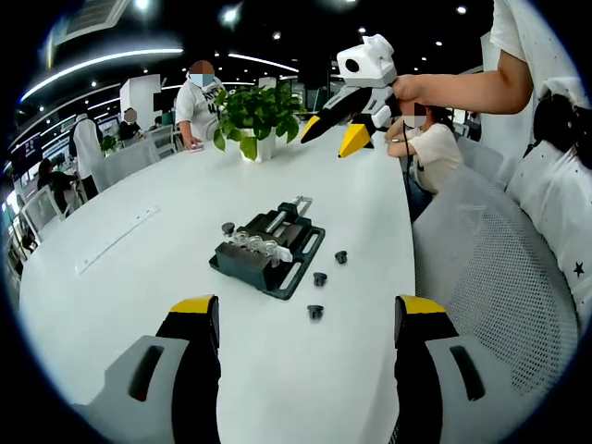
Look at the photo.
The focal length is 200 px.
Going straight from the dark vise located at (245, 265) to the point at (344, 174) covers 0.459 m.
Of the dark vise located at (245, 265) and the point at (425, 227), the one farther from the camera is the point at (425, 227).
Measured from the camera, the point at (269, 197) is 0.458 m away.
